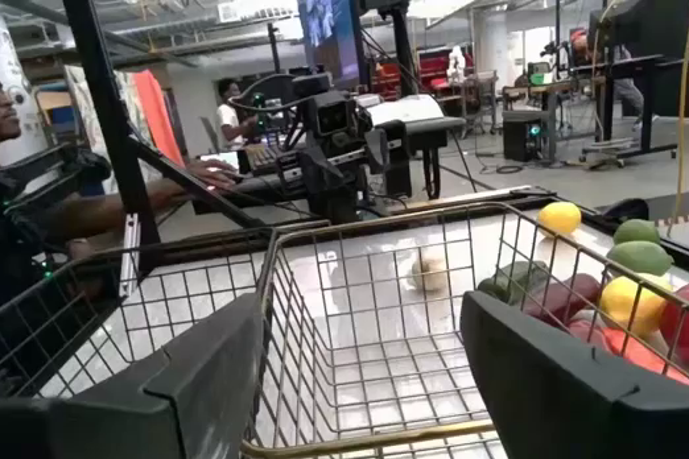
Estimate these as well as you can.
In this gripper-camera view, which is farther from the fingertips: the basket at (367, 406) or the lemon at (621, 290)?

the lemon

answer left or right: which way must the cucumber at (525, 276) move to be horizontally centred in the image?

left

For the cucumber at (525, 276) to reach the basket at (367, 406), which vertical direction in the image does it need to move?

down

